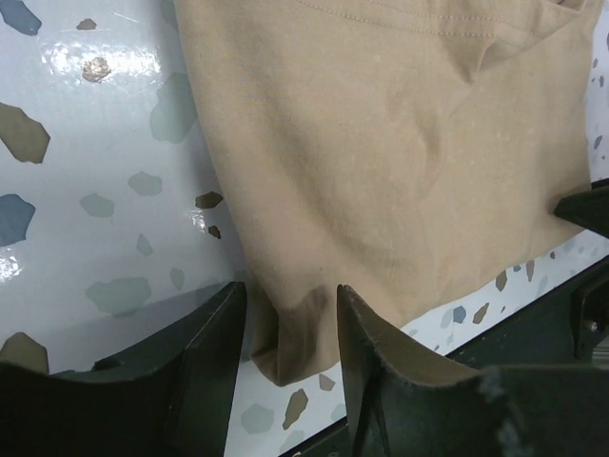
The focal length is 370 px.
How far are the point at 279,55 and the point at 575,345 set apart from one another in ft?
1.262

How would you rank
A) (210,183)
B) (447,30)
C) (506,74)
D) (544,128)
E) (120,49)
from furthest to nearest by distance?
(544,128), (506,74), (447,30), (210,183), (120,49)

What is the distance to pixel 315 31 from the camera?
14.1 centimetres

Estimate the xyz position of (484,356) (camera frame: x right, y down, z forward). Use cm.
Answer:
(12.6, 9.1, 26.7)

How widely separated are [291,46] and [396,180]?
0.072 metres

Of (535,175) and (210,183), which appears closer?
(210,183)

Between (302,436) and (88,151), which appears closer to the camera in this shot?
(88,151)

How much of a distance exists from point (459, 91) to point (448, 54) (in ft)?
0.060

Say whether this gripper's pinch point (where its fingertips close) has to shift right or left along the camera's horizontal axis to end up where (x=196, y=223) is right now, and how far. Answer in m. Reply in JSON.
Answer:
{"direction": "left", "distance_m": 0.034}

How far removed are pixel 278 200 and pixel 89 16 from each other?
0.080 metres

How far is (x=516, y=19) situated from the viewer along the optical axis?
0.553 feet

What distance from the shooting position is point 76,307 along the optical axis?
12.0 cm

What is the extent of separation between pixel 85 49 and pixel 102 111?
0.018m

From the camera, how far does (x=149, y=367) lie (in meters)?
0.071

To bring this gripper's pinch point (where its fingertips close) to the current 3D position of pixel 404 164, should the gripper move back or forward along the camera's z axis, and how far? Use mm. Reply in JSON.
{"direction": "forward", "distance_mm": 22}

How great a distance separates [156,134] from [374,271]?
0.107 m

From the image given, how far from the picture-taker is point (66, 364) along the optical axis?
12.2 centimetres

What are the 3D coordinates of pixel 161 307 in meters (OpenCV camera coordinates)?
(-0.055, 0.028, 0.136)

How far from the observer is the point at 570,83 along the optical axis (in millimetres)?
241

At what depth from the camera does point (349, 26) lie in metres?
0.151

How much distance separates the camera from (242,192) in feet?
0.426

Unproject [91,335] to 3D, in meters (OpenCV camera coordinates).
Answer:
(-0.074, 0.035, 0.124)

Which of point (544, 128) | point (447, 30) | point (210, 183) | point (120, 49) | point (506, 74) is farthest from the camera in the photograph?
point (544, 128)

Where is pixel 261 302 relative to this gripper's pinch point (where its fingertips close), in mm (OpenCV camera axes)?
(-12, 5, 6)

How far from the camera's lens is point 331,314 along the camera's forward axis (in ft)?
0.528

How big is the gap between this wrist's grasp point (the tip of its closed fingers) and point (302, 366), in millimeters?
32

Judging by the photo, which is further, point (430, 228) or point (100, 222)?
point (430, 228)
